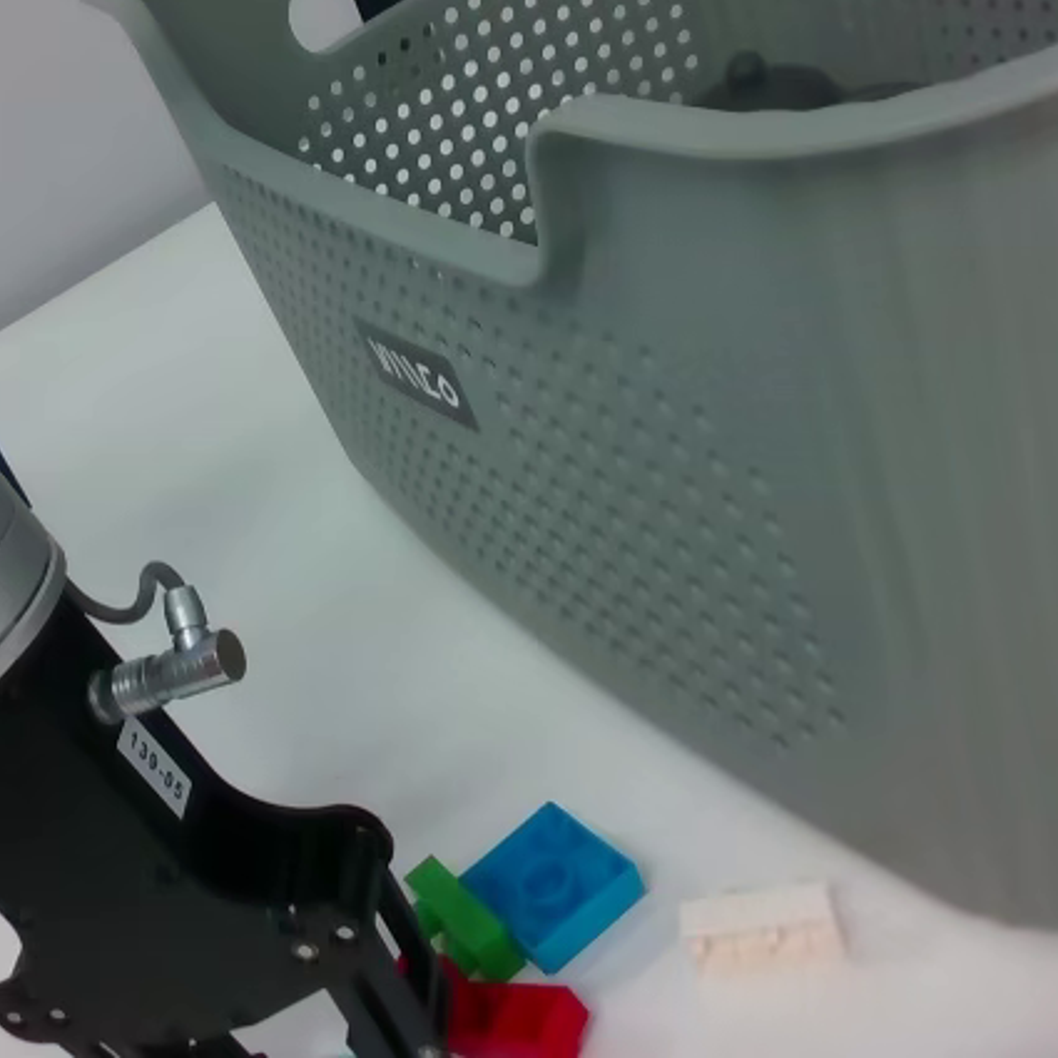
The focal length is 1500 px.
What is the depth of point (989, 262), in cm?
20.4
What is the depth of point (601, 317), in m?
0.271
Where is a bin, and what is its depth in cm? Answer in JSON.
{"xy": [698, 489], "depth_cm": 28.2}
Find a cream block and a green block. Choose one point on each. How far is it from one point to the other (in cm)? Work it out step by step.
Cream block: pixel (765, 932), depth: about 32.1 cm
Green block: pixel (461, 917), depth: about 35.1 cm
Gap in the image plane: about 6.1 cm
Depth gap = 35.1 - 32.1 = 3.0 cm
Total distance = sqrt(gap in the image plane^2 + depth gap^2) = sqrt(6.1^2 + 3.0^2) = 6.8 cm
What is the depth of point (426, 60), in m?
0.531
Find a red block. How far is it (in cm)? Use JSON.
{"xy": [511, 1016], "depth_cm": 32.9}
